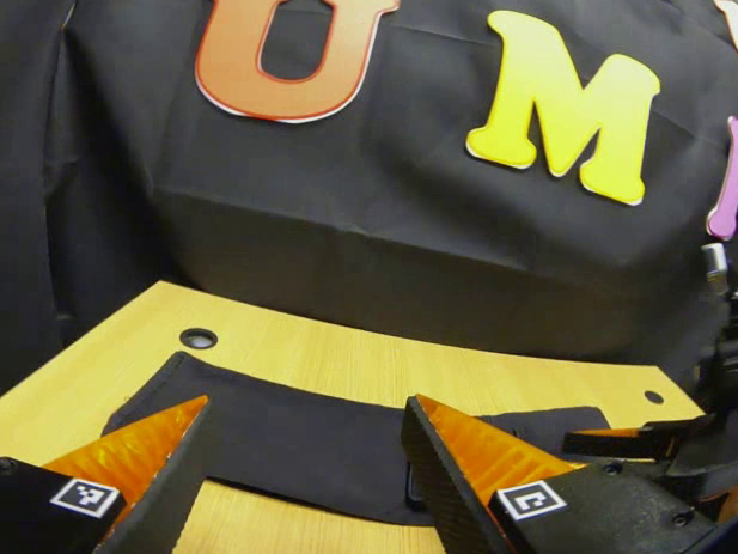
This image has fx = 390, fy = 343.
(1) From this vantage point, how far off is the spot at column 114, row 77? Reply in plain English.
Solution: Maybe 44.4 cm.
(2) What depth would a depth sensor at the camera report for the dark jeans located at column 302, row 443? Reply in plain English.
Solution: Close to 39.3 cm.
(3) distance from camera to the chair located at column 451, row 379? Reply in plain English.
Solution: This image doesn't seem to have a chair in it.
